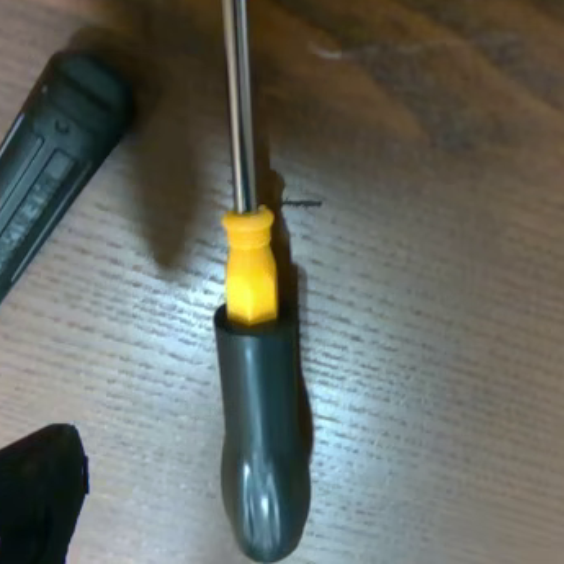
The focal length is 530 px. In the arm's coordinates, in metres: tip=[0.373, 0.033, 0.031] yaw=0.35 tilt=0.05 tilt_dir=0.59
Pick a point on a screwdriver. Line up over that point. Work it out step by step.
Screwdriver: at (255, 326)
Spot straight below the gripper: (334, 332)
Offset right in the picture ≈ -0.017 m
Offset up in the picture ≈ 0.011 m
Picture right, in the arm's axes = (cos(yaw), sin(yaw)) = (cos(0.35), sin(0.35)) = (0.939, 0.343)
Picture up, in the arm's axes = (-sin(yaw), cos(yaw)) = (-0.343, 0.939)
Move = offset right * picture right + offset up * picture up = -0.017 * (0.939, 0.343) + 0.011 * (-0.343, 0.939) = (-0.020, 0.004) m
New position = tip + move = (0.373, 0.033) + (-0.020, 0.004) = (0.353, 0.037) m
Length of the move = sqrt((-0.020)^2 + 0.004^2) = 0.02040 m
Lined up already (within 0.02 m)? 0.02040 >= 0.02, so no
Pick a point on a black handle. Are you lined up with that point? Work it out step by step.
Black handle: at (74, 116)
Spot straight below the gripper: (334, 332)
Offset right in the picture ≈ -0.049 m
Offset up in the picture ≈ 0.054 m
Picture right, in the arm's axes = (cos(yaw), sin(yaw)) = (cos(0.35), sin(0.35)) = (0.939, 0.343)
Picture up, in the arm's axes = (-sin(yaw), cos(yaw)) = (-0.343, 0.939)
Move = offset right * picture right + offset up * picture up = -0.049 * (0.939, 0.343) + 0.054 * (-0.343, 0.939) = (-0.065, 0.034) m
New position = tip + move = (0.373, 0.033) + (-0.065, 0.034) = (0.308, 0.067) m
Length of the move = sqrt((-0.065)^2 + 0.034^2) = 0.073 m
Lined up (within 0.02 m)? 0.073 >= 0.02, so no
